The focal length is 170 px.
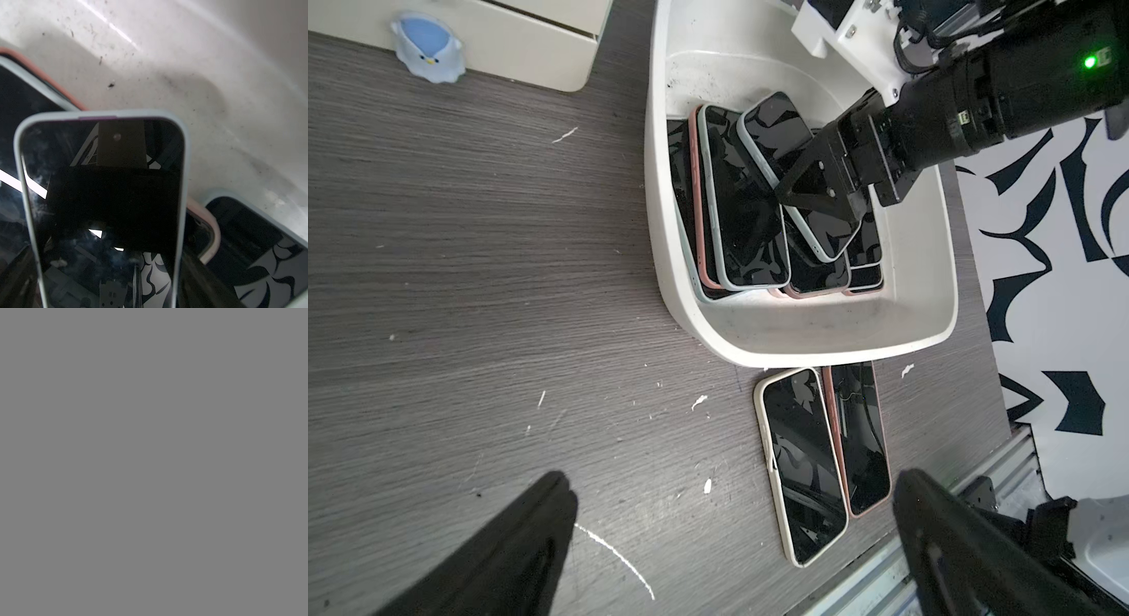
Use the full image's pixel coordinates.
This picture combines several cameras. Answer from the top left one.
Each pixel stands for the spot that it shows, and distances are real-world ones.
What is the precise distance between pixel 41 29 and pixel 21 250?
0.124m

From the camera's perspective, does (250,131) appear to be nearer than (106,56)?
No

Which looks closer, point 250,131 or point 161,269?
point 161,269

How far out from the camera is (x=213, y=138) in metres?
0.117

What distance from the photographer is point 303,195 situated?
0.144 meters

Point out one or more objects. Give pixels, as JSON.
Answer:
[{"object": "top phone", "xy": [104, 202]}]

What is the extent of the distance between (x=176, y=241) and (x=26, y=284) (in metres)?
0.071

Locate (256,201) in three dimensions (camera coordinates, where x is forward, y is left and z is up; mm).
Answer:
(139, -67, -31)

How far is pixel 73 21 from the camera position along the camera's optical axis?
3.04 inches

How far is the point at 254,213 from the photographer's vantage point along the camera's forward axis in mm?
123

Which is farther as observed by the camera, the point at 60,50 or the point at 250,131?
the point at 250,131

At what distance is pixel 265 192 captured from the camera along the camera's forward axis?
0.138m

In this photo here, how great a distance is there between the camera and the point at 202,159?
12.2 cm

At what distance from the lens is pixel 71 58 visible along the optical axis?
0.273 ft

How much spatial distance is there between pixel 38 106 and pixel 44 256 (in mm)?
71

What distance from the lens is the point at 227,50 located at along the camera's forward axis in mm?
101

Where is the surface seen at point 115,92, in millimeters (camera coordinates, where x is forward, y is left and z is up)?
(94, 22, 32)
